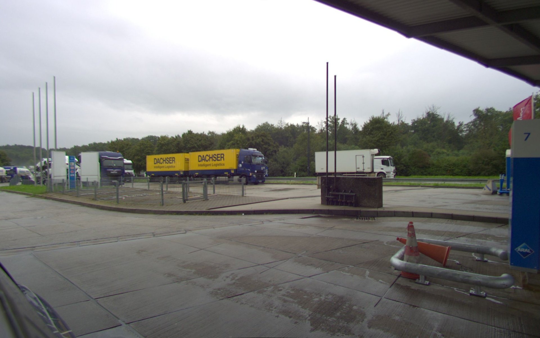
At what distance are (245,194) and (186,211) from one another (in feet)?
16.3

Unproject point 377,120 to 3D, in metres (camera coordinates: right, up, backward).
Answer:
(17.46, 7.14, -43.91)

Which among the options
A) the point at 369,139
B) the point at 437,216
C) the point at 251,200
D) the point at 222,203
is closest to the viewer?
the point at 437,216

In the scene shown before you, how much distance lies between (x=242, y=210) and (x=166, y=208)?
315 centimetres

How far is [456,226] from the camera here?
737 centimetres

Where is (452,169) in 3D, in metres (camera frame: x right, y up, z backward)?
(25.53, -0.15, -38.36)

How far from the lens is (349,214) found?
9219mm

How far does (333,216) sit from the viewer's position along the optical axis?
9205 mm

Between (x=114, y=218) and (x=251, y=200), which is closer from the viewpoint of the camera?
(x=114, y=218)

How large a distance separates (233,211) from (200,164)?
86.1ft

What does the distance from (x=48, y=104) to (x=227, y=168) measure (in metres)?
18.3

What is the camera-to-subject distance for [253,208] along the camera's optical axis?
10130 millimetres

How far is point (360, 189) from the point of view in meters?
9.85

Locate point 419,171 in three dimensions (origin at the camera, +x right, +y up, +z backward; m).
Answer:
(22.22, -0.45, -40.66)

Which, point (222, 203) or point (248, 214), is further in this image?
point (222, 203)

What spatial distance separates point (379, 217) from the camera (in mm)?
8977

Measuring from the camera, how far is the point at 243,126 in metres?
56.8

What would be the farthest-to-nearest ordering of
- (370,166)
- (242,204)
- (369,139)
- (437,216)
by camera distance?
(369,139)
(370,166)
(242,204)
(437,216)

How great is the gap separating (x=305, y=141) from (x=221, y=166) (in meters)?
21.0

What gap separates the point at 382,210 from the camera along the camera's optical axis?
29.5 ft

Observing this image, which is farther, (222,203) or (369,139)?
(369,139)

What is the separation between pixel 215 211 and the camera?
31.3 feet

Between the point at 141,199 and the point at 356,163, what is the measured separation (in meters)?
28.7
